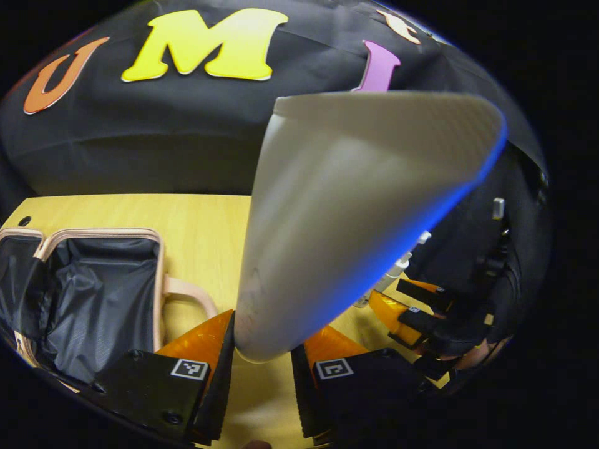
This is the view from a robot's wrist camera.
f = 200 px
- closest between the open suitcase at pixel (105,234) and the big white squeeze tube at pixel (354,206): The big white squeeze tube.
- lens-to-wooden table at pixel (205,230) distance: 362 mm.
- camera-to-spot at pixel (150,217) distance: 335 mm.
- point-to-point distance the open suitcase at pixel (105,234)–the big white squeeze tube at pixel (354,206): 339 mm.
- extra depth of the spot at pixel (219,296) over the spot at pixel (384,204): 217 mm.
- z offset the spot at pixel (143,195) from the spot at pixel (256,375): 199 mm.
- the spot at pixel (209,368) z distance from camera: 54 mm.
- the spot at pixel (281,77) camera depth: 321 mm.
